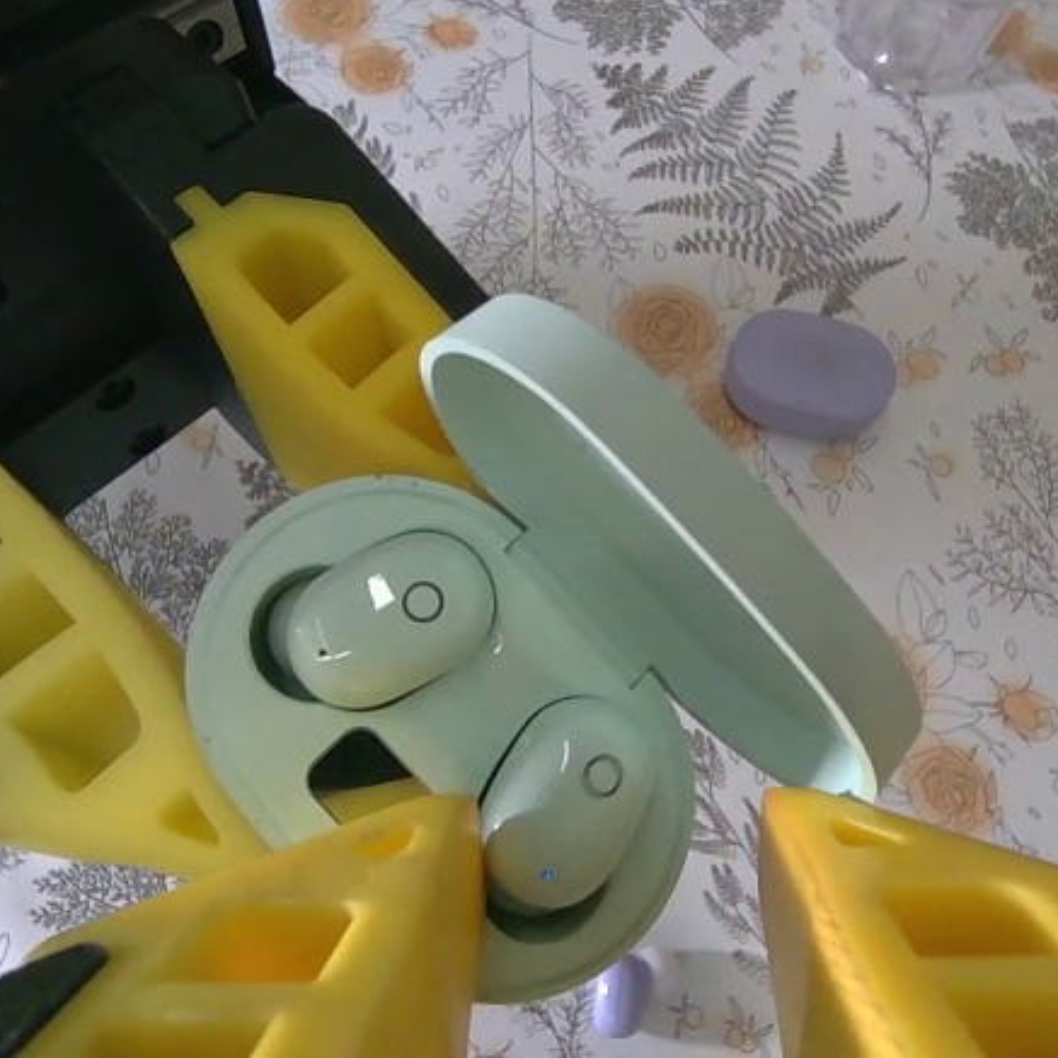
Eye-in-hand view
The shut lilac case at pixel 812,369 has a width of 0.058 metres.
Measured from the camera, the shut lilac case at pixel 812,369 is 0.330 metres away.
